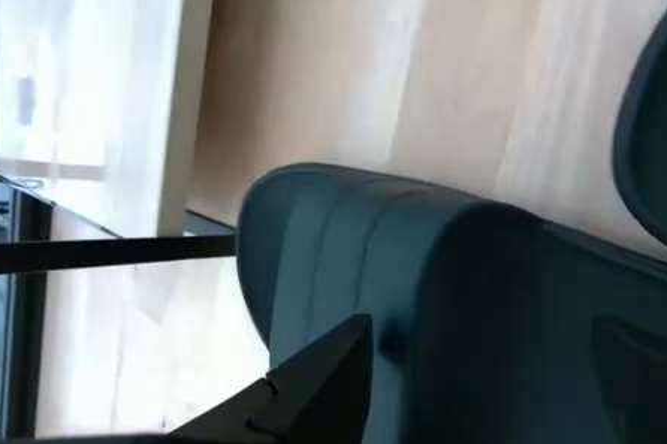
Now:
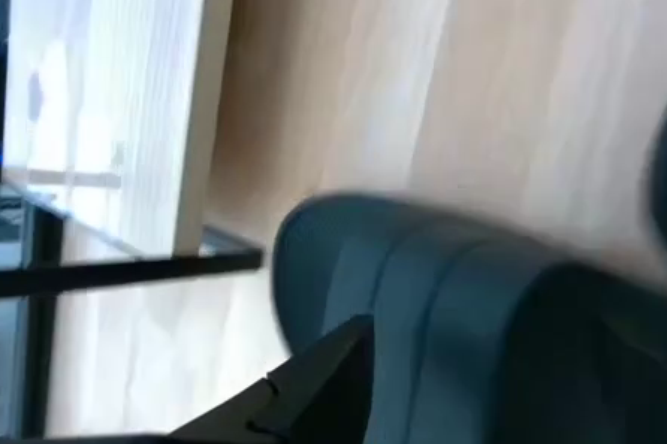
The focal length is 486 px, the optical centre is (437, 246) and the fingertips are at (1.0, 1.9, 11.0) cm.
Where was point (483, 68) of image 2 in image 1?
[459, 51]
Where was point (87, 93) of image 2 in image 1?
[71, 91]
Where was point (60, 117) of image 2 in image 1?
[46, 113]
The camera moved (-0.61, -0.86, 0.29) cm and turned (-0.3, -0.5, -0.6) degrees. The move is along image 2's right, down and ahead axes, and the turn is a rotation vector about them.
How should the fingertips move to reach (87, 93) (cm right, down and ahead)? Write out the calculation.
In image 1: (71, 91)
Lens distortion: small
With the camera's turn undone = (71, 91) rotated by (0.3, 0.5, 0.6) degrees = (79, 85)
Disparity in x = 79 - 87 = -8 px, too small to triangulate
Depth: about 23.2 cm
Right of the camera: about -17.0 cm
Down from the camera: about -7.4 cm
Offset = (right, down, depth) - fingertips = (-17.0, -7.4, 23.2) - (1.0, 1.9, 11.0) = (-18.0, -9.3, 12.2) cm
Is that point where the fingertips would close? no
